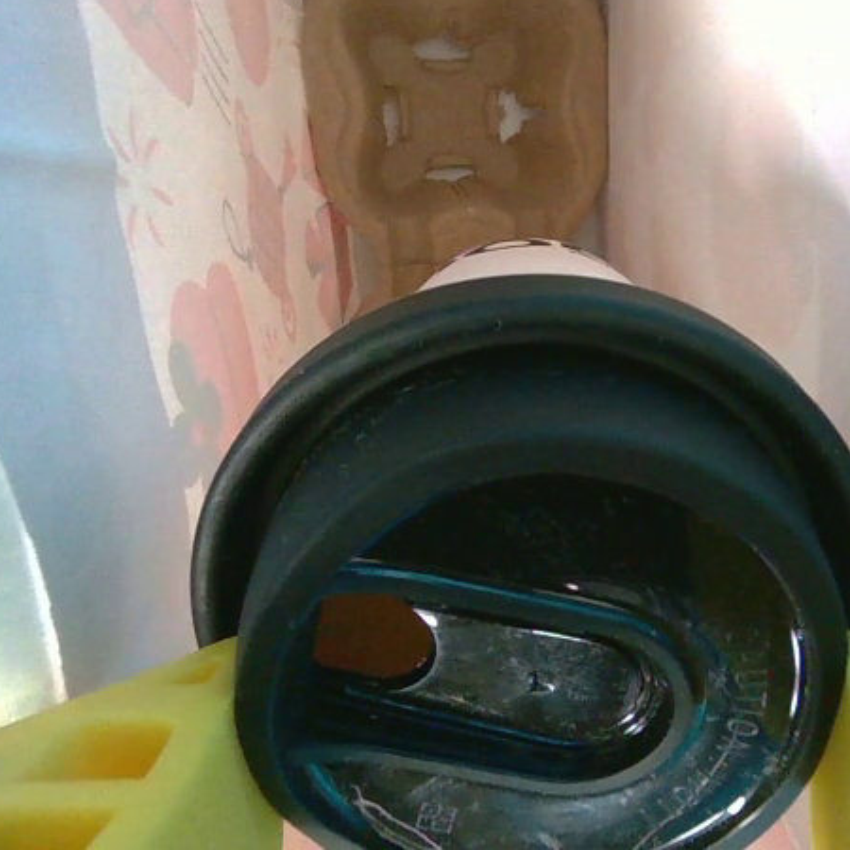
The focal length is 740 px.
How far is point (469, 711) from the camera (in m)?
0.084
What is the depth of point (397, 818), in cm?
8.6
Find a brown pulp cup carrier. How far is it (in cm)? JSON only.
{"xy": [522, 19], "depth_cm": 26.2}
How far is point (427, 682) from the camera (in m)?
0.083
